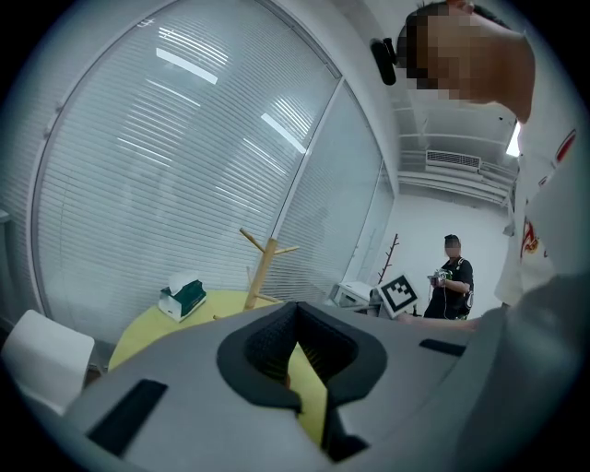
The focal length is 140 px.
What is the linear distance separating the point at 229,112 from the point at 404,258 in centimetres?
267.7

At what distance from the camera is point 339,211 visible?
1061mm

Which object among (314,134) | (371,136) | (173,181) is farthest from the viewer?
(371,136)

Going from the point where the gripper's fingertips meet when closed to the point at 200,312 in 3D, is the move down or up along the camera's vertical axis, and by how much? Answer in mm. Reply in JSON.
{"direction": "down", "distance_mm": 206}

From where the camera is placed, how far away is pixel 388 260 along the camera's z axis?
2026 millimetres

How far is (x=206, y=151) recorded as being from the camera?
0.422 meters

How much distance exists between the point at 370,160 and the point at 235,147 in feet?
4.270

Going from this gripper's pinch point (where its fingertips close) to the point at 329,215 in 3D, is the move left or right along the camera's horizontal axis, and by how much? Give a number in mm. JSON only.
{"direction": "right", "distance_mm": 243}

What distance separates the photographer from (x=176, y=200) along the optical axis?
40.4cm

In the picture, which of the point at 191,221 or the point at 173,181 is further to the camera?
the point at 191,221

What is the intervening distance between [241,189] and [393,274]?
2.461 metres

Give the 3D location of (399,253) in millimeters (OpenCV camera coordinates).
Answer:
(1721, 288, 1967)

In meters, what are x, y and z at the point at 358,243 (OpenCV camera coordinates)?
(0.689, 0.090, 1.439)

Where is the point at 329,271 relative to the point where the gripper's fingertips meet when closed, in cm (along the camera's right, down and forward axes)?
(30.0, 26.8, 108.8)

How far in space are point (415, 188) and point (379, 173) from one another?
1.333 m

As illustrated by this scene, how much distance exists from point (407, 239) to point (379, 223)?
0.720m

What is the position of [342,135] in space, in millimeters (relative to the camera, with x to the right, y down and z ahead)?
(350, -743, 866)

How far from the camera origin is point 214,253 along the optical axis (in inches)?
21.80

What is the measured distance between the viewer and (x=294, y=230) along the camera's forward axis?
81.2 centimetres

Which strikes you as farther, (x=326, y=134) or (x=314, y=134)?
(x=326, y=134)

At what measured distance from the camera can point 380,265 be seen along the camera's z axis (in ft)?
6.873

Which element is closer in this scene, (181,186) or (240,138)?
(181,186)

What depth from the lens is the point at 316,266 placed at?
1.052 meters

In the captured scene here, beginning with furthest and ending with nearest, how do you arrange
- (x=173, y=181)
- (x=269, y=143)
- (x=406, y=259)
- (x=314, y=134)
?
1. (x=406, y=259)
2. (x=314, y=134)
3. (x=269, y=143)
4. (x=173, y=181)

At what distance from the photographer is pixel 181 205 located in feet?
1.378

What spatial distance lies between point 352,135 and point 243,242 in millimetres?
1158

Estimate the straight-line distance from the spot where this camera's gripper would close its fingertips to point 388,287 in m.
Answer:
0.192
